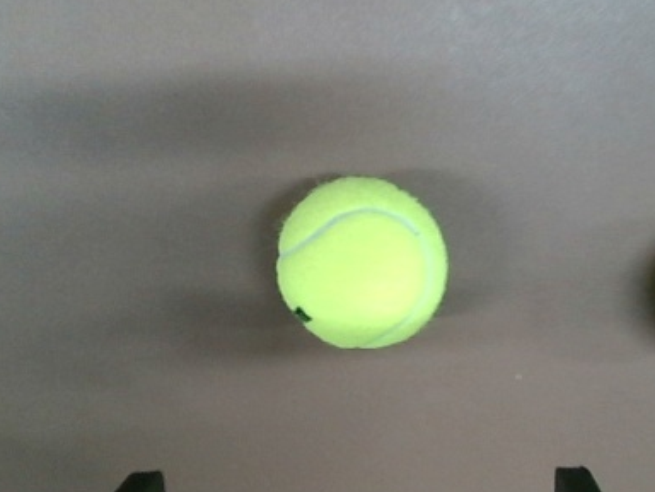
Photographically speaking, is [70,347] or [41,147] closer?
[41,147]

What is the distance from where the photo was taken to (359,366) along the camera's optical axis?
0.308 meters

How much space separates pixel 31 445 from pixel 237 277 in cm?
13.3

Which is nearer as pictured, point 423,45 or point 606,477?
point 423,45

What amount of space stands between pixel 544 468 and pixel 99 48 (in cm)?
27.7

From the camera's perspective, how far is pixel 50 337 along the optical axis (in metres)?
0.316

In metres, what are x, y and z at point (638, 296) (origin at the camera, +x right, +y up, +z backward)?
(0.142, -0.023, -0.287)

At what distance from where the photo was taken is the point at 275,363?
311 mm

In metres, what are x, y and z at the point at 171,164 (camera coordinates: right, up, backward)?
(-0.065, 0.035, -0.290)

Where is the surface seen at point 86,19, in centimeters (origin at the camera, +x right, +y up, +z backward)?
(-9.6, 9.1, -27.7)

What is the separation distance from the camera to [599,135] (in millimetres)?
270

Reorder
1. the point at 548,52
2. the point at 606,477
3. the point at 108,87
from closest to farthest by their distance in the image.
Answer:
the point at 548,52, the point at 108,87, the point at 606,477

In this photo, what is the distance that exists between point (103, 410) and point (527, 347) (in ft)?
0.661

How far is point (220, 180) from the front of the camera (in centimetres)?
29.0

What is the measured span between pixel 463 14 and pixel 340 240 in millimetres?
107

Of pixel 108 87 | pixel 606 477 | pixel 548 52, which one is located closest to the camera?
pixel 548 52

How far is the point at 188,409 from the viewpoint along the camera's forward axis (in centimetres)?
32.0

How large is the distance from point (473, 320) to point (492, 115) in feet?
0.303

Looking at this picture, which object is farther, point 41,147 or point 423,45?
point 41,147

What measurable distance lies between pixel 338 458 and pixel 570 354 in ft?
0.400

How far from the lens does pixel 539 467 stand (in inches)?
12.36

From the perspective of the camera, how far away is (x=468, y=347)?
30.1 cm

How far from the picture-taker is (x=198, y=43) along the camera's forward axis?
276 mm
